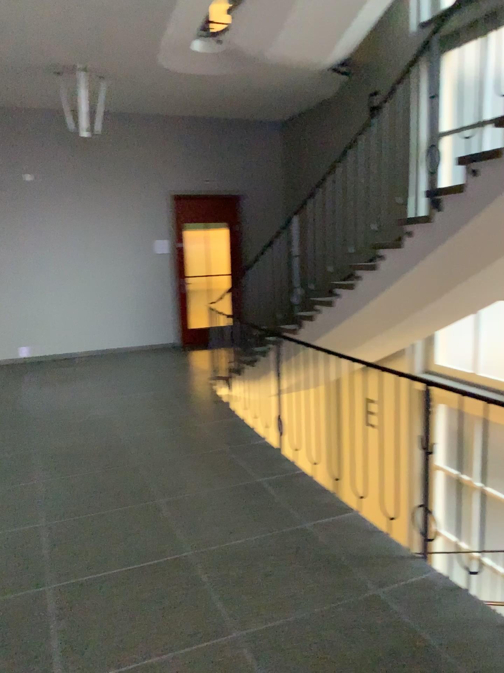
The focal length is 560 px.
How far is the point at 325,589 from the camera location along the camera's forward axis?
2551mm

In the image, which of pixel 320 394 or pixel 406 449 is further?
pixel 320 394

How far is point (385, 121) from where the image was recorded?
12.8ft

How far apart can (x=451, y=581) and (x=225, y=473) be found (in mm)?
1747

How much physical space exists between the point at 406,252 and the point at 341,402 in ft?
4.07

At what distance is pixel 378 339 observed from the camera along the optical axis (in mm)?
4922

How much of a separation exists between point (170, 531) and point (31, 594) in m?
0.78

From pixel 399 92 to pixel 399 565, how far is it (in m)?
2.93

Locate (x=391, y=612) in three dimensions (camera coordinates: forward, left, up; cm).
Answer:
(237, -60, -120)

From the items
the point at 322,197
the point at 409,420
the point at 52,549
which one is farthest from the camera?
the point at 322,197

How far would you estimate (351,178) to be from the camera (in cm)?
434

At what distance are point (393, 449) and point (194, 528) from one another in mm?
1186

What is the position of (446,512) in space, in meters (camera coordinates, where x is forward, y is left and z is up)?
(2.61, -0.92, -0.86)

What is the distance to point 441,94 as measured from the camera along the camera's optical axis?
3.38 m

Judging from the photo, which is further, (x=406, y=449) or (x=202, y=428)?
(x=202, y=428)

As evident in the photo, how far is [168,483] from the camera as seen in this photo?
3.72 metres

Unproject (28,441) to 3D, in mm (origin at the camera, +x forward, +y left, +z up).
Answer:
(4582, 1826, -924)

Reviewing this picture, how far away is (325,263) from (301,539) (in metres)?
2.55

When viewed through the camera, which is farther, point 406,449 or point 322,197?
point 322,197

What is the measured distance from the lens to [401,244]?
3.89 m

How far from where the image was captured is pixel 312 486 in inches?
144

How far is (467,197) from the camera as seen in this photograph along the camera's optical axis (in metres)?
3.31

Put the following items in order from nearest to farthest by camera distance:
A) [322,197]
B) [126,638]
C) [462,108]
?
1. [126,638]
2. [462,108]
3. [322,197]
